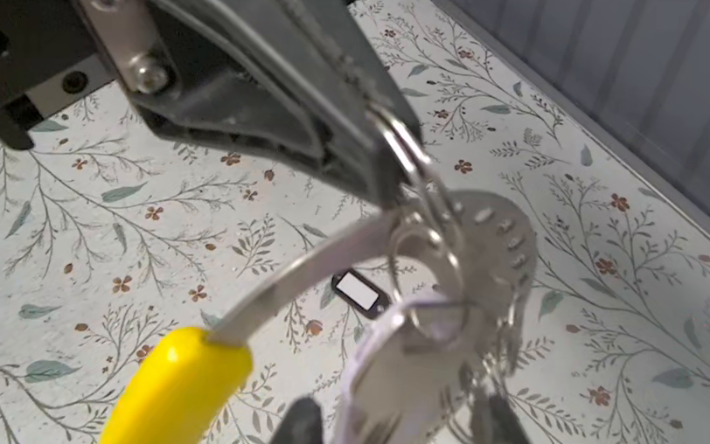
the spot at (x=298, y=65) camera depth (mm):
86
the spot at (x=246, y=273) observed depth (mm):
468
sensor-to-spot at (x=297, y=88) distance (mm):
86
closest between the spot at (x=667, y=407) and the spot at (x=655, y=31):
spot at (x=667, y=407)
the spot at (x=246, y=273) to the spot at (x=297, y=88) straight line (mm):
392
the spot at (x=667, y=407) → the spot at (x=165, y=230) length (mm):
387
